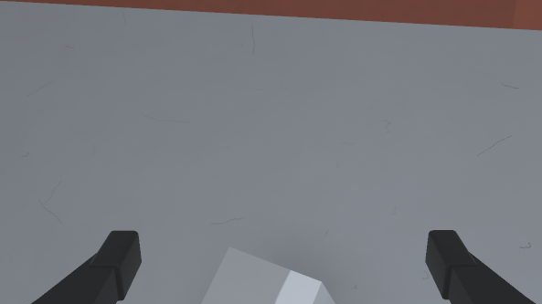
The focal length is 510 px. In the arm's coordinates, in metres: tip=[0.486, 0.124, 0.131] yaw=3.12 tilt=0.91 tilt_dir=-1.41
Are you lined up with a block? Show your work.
Block: at (262, 297)
Spot straight below the gripper: (318, 295)
Error right in the image ~ -0.016 m
Error up in the image ~ -0.011 m
Image right, in the arm's axes = (cos(yaw), sin(yaw)) = (cos(3.12), sin(3.12)) = (-1.000, 0.022)
Image up, in the arm's axes = (-sin(yaw), cos(yaw)) = (-0.022, -1.000)
Move = error right * image right + error up * image up = -0.016 * (-1.000, 0.022) + (-0.011) * (-0.022, -1.000) = (0.016, 0.011) m
New position = tip + move = (0.486, 0.124) + (0.016, 0.011) = (0.502, 0.135) m
Distance to move = sqrt(0.016**2 + 0.011**2) = 0.019 m
Lined up (within 0.02 m)? 0.019 < 0.02, so yes
